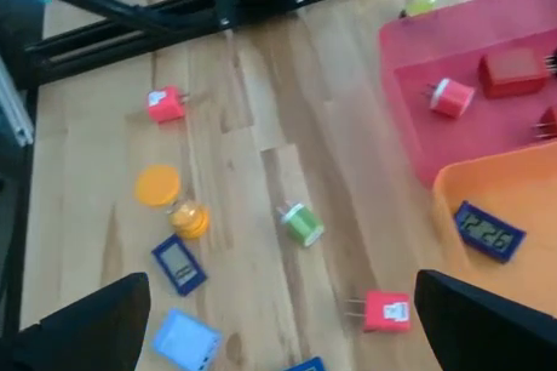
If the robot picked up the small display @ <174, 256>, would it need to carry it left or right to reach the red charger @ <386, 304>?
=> right
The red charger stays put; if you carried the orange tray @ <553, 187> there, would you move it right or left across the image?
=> left
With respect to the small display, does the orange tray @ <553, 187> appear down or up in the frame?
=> up
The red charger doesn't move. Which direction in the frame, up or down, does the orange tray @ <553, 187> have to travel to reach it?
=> down
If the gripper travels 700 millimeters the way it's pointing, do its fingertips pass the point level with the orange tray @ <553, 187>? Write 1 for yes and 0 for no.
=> 1
